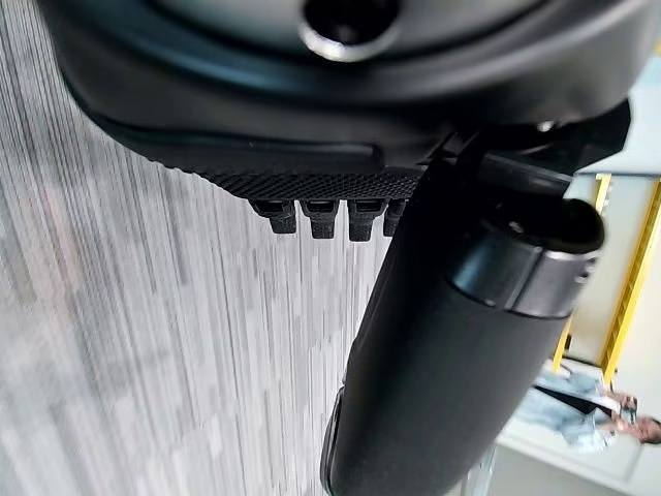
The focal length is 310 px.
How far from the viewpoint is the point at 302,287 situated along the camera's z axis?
1144 mm

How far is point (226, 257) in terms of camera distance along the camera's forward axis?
0.846 metres

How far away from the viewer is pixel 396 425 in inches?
2.90

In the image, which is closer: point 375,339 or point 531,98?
point 531,98

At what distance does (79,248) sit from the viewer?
1.865 ft

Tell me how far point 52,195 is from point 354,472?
689 millimetres

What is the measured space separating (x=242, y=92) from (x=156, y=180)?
0.737 metres

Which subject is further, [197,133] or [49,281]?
[49,281]

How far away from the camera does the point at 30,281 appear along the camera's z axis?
51.8 cm

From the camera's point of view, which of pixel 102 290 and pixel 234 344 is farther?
pixel 234 344

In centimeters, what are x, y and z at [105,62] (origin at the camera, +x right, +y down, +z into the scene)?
(-3.7, -3.1, 4.7)

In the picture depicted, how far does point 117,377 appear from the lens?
665mm

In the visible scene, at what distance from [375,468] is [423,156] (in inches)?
3.03

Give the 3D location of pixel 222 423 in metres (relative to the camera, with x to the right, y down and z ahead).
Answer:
(-0.379, 0.485, 0.941)

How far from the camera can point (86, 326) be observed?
0.601 meters

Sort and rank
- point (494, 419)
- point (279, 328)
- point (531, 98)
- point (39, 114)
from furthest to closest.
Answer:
point (279, 328) → point (39, 114) → point (494, 419) → point (531, 98)

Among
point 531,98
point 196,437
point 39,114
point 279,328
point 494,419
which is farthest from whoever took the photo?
point 279,328

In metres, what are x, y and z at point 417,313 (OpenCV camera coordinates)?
(0.014, 0.011, 0.064)

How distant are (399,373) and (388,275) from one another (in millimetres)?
22

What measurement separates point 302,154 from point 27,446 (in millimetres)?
836

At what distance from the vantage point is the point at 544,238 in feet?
0.175

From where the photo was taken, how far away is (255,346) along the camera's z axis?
997 millimetres

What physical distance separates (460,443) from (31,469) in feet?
2.811
